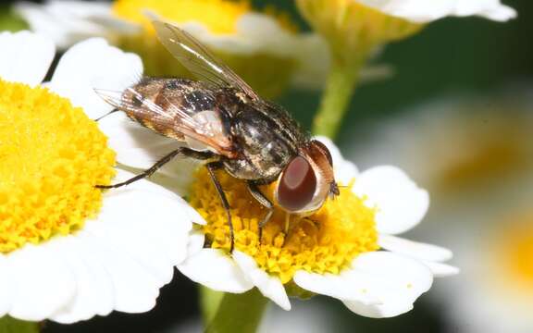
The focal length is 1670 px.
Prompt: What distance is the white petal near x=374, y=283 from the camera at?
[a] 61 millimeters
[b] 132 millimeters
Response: [a] 61 millimeters

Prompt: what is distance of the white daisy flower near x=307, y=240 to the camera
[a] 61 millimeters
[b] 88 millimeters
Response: [a] 61 millimeters

